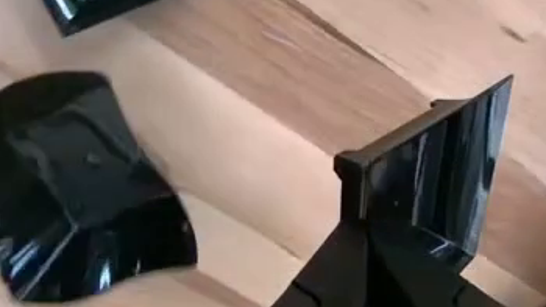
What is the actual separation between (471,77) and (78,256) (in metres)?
0.171

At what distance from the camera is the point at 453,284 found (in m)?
0.072

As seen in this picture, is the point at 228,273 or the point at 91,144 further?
the point at 228,273

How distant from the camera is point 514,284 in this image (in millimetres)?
225

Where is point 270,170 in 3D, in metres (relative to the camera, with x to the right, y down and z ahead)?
(0.000, 0.007, 0.216)

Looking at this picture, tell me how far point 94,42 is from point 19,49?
0.030 meters

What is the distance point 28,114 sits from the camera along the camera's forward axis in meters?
0.184

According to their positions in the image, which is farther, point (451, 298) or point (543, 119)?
point (543, 119)

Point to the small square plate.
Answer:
(428, 183)

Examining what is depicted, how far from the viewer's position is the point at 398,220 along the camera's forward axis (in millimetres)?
115

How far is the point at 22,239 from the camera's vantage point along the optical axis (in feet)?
0.690

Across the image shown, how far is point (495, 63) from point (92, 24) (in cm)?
14.6

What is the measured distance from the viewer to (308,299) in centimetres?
6.9

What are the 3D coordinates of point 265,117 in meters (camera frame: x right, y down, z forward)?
(-0.002, -0.014, 0.205)

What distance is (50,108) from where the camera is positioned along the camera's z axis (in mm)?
183

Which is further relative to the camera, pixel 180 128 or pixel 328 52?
pixel 180 128

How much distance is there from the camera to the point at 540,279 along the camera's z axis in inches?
8.73

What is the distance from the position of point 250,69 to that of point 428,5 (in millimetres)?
70
